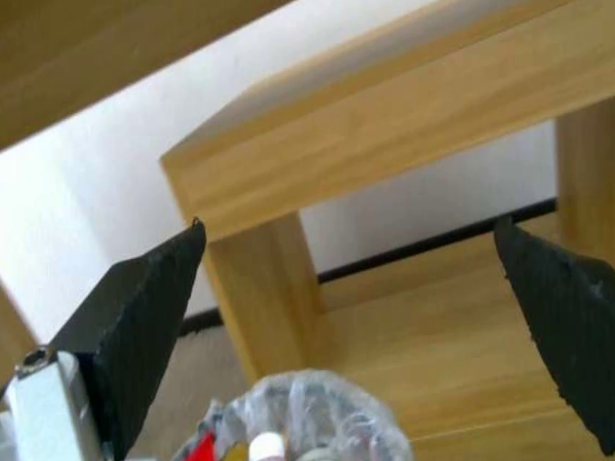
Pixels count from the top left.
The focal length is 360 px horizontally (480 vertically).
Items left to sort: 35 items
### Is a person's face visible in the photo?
No, it is not.

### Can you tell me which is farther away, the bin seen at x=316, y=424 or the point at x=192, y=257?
the bin seen at x=316, y=424

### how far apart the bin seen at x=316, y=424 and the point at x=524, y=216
about 31 in

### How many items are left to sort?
There are 35 items left to sort.

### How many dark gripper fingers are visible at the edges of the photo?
Two gripper fingers.

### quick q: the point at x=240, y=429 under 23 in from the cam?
yes

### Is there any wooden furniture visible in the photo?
Yes, wooden furniture is visible in the photo.

